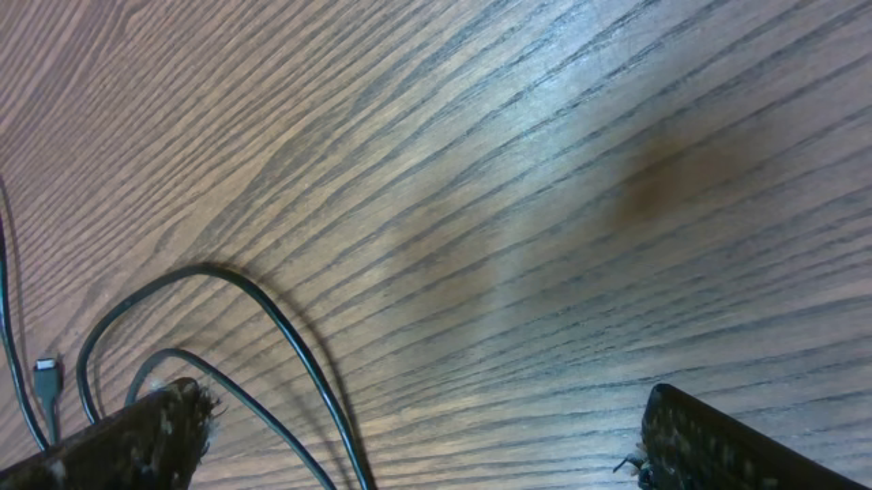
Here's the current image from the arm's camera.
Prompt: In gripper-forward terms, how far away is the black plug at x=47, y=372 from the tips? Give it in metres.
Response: 0.146 m

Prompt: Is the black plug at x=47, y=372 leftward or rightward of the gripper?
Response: left

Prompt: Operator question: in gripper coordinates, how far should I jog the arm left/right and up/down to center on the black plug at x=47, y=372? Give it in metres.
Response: 0.246 m left, then 0.119 m down

